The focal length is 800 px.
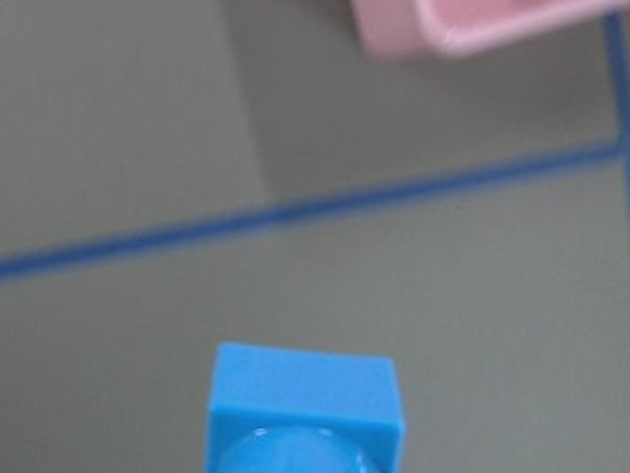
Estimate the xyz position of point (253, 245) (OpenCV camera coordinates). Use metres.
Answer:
(-0.030, 0.005, 0.387)

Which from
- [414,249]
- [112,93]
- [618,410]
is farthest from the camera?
[618,410]

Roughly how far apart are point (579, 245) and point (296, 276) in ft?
0.482

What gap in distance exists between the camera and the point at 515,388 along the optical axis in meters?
0.424

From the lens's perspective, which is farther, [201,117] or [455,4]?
[455,4]

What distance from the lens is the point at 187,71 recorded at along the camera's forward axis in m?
0.371

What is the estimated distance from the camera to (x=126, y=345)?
1.236ft

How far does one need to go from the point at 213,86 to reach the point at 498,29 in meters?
0.129

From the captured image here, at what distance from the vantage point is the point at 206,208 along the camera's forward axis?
380 millimetres

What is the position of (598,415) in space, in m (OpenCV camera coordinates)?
(0.145, 0.093, 0.436)

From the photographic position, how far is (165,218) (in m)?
0.376

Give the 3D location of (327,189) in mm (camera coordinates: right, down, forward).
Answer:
(6, -23, 392)

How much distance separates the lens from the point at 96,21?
35.9 cm

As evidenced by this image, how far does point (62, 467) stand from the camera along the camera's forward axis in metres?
0.376

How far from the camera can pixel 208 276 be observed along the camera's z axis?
0.383 m

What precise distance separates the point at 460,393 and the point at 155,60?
225mm

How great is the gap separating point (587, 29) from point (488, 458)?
8.79 inches

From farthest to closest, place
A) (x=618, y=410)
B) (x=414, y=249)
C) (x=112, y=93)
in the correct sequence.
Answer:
(x=618, y=410) → (x=414, y=249) → (x=112, y=93)

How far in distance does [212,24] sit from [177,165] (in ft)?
0.225

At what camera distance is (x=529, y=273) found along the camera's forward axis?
0.419 m

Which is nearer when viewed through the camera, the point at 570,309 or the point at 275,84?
the point at 275,84

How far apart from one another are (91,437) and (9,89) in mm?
169

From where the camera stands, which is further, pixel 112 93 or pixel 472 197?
pixel 472 197
